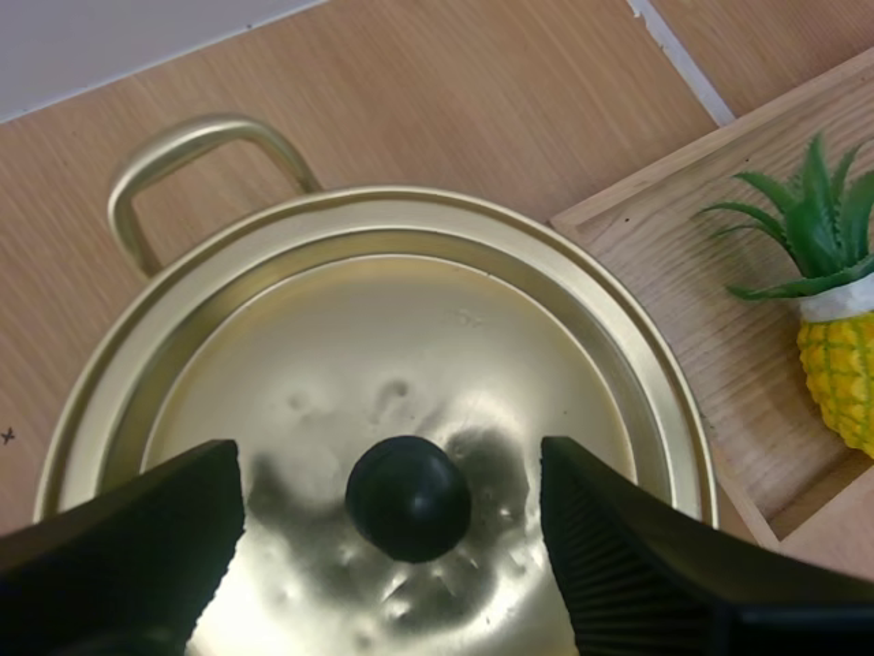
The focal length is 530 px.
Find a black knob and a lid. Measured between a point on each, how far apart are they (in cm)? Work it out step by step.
Black knob: pixel (406, 499), depth ≈ 11.0 cm
Lid: pixel (410, 340), depth ≈ 15.0 cm
Difference in the image plane ≈ 3.2 cm
Depth difference = 15.0 - 11.0 = 4.0 cm
Straight-line distance = √(difference in the image plane² + depth difference²) = √(3.2² + 4.0²) = 5.1 cm
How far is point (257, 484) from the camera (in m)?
0.135
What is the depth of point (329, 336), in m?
0.148
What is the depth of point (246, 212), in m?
0.224
